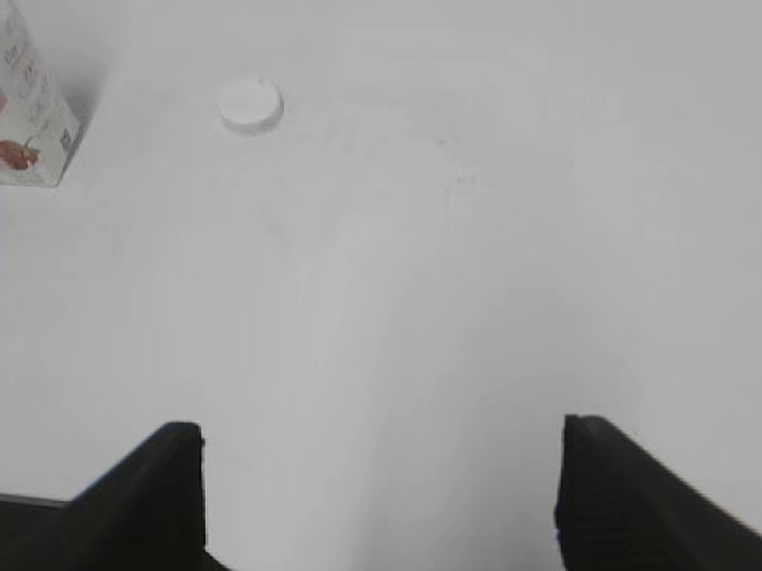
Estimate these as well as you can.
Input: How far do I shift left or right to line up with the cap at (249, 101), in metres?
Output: 0.078 m to the left
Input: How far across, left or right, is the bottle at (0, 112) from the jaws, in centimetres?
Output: 19.7 cm to the left
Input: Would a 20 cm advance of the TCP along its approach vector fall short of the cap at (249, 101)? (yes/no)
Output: yes
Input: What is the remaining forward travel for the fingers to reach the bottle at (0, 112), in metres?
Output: ~0.300 m
